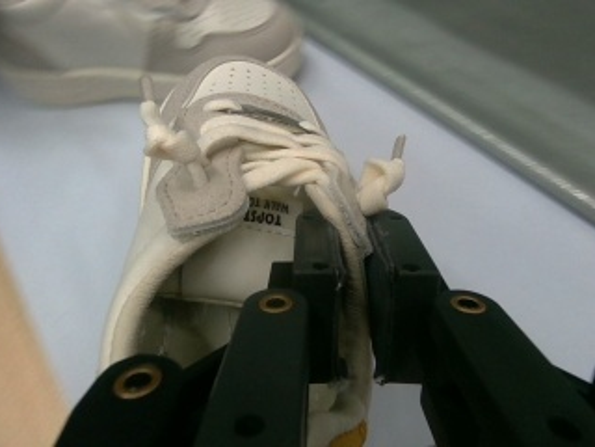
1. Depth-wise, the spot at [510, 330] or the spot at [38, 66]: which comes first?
spot at [510, 330]
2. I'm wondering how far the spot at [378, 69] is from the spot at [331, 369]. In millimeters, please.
198
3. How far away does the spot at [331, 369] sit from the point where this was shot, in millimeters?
75
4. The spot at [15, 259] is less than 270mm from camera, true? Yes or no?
yes
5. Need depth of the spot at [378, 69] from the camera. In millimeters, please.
230
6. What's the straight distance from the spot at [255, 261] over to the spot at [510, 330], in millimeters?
61
